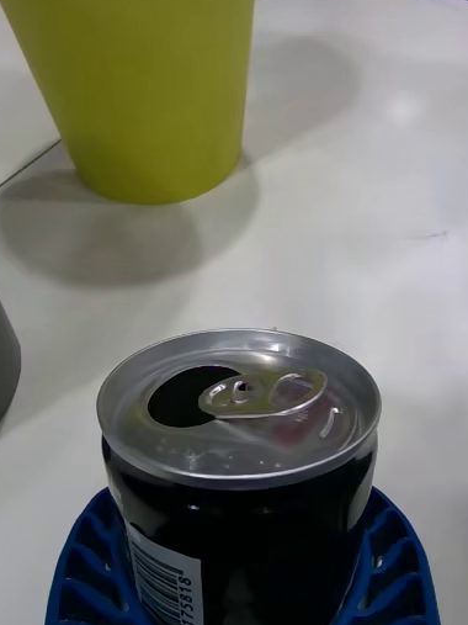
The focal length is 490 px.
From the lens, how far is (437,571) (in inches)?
9.55

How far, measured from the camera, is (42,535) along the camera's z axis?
0.852ft

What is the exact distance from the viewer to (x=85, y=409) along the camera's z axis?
0.306 metres

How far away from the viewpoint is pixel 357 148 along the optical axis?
466 millimetres

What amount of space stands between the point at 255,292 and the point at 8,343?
0.170 m

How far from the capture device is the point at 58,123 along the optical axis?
0.393 m

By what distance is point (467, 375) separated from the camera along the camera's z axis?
0.312m

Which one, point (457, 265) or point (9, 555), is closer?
point (9, 555)

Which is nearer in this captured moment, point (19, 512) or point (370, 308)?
point (19, 512)

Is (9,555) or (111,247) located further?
(111,247)

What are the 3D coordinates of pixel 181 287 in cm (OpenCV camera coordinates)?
(-3.9, -1.8, 36.5)

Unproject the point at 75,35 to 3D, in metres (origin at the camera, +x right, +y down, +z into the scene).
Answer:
(-0.098, -0.172, 0.307)

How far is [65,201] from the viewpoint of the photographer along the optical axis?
43.0 cm

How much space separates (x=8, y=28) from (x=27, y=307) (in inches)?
18.90

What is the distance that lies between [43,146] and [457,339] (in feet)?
1.358

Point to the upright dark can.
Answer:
[240,476]

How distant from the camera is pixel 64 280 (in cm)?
37.3

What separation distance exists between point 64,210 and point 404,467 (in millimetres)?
337
